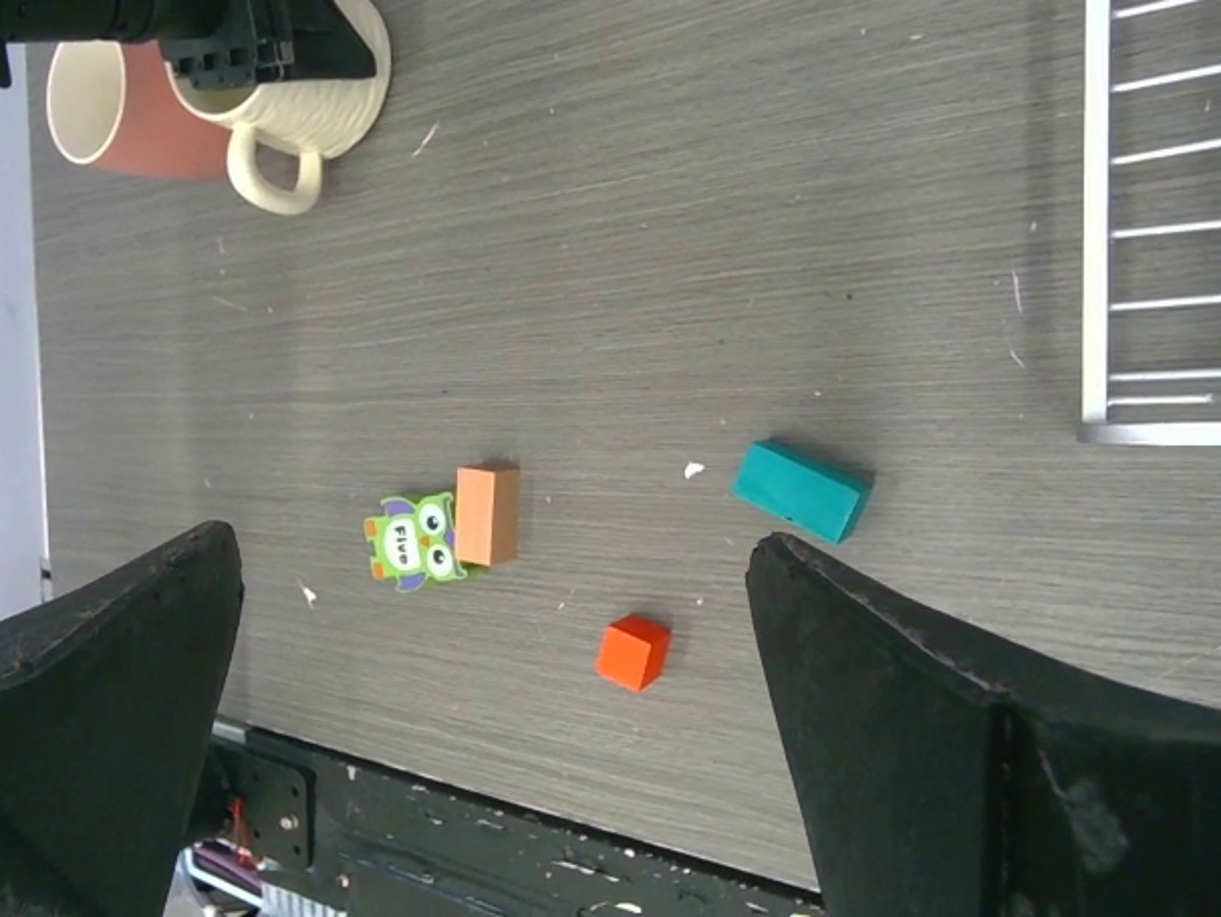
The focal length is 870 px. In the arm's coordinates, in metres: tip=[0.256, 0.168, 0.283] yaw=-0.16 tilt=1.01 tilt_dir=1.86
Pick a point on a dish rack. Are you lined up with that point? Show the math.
Dish rack: at (1217, 214)
Spot straight below the gripper: (847, 482)
Offset right in the image ≈ 0.120 m
Offset up in the image ≈ 0.096 m
Image right, in the arm's axes = (cos(yaw), sin(yaw)) = (cos(-0.16), sin(-0.16)) = (0.987, -0.159)
Image up, in the arm's axes = (-sin(yaw), cos(yaw)) = (0.159, 0.987)
Move = offset right × image right + offset up × image up = 0.120 × (0.987, -0.159) + 0.096 × (0.159, 0.987) = (0.134, 0.076) m
New position = tip + move = (0.256, 0.168) + (0.134, 0.076) = (0.390, 0.244) m
Length of the move = √(0.134² + 0.076²) = 0.154 m
Lined up (within 0.02 m)? 0.154 ≥ 0.02, so no
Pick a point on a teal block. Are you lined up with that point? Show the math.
Teal block: at (800, 490)
Spot straight below the gripper: (847, 482)
Offset right in the image ≈ -0.019 m
Offset up in the image ≈ -0.004 m
Image right, in the arm's axes = (cos(yaw), sin(yaw)) = (cos(-0.16), sin(-0.16)) = (0.987, -0.159)
Image up, in the arm's axes = (-sin(yaw), cos(yaw)) = (0.159, 0.987)
Move = offset right × image right + offset up × image up = -0.019 × (0.987, -0.159) + (-0.004) × (0.159, 0.987) = (-0.019, -0.001) m
New position = tip + move = (0.256, 0.168) + (-0.019, -0.001) = (0.237, 0.167) m
Length of the move = √((-0.019)² + (-0.001)²) = 0.019 m
Lined up (within 0.02 m)? 0.019 < 0.02, so yes
